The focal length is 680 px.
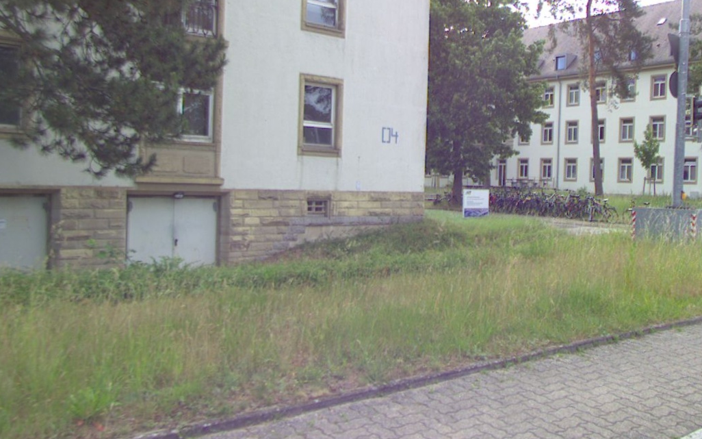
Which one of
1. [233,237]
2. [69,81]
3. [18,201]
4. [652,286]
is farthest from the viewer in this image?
[233,237]

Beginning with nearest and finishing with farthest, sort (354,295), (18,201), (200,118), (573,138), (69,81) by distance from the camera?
(354,295) < (69,81) < (18,201) < (200,118) < (573,138)

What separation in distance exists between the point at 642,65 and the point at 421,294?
58379mm

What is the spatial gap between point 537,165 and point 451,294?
209 ft

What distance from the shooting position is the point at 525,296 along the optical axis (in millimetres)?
6742

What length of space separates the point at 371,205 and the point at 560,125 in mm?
49131

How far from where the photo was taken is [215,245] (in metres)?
18.6

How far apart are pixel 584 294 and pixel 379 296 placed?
7.06ft

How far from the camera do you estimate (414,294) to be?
6753 mm

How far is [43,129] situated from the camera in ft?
28.1

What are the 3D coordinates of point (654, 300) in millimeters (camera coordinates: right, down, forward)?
(3184, 824, 6974)

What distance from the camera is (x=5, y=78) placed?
27.9ft

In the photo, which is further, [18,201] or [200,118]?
[200,118]

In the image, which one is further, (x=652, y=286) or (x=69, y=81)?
(x=69, y=81)

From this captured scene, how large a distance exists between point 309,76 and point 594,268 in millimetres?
12806

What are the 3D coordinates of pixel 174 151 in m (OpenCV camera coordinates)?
(-4.41, -1.66, 17.32)

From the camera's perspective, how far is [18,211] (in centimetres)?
1573

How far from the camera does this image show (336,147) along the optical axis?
2017cm

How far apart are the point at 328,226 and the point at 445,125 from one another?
1486 cm

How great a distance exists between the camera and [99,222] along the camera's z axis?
16382 millimetres

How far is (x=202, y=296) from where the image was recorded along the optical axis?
6651mm

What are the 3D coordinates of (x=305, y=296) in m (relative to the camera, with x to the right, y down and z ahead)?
(-0.45, 0.75, 6.92)

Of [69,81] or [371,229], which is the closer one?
[69,81]
